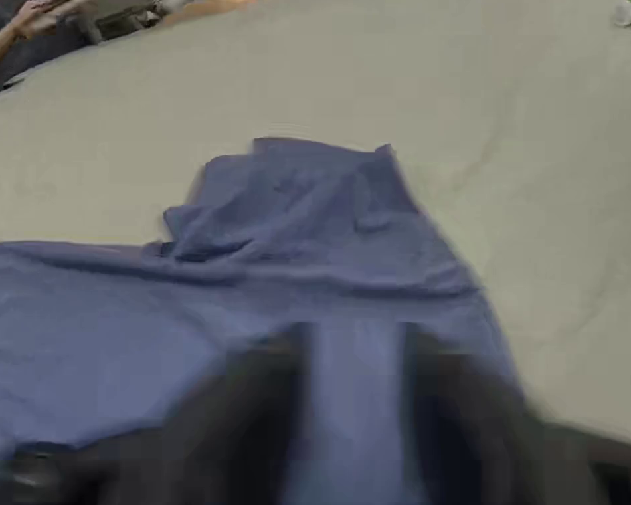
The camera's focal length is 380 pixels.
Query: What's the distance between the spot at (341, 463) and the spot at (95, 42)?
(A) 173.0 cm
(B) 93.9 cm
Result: (A)
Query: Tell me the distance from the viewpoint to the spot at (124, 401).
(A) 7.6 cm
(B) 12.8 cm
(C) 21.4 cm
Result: (C)
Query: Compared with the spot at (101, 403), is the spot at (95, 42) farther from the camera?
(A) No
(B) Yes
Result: (B)
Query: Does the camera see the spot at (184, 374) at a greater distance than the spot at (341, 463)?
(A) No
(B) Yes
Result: (B)
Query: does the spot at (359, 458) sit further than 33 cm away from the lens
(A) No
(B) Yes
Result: (A)
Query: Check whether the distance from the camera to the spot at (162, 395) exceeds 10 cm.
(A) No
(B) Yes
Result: (B)
